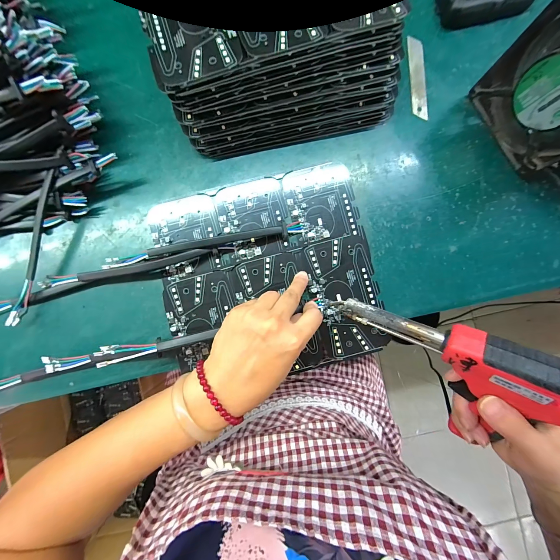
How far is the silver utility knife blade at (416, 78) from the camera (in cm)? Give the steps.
Endpoints: (414, 37), (420, 118)
True size ≈ 9.6 cm
Apparent size = √((420 - 414)² + (118 - 37)²) = 81 px
Focal length ≈ 250 px
Distance = focal length × true size / apparent size = 250 × 9.6 / 81 = 29.6 cm
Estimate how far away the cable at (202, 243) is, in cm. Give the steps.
Endpoints: (105, 261), (304, 226)
True size ≈ 22.5 cm
Apparent size = √((304 - 105)² + (261 - 226)²) = 202 px
Distance = focal length × true size / apparent size = 250 × 22.5 / 202 = 27.8 cm
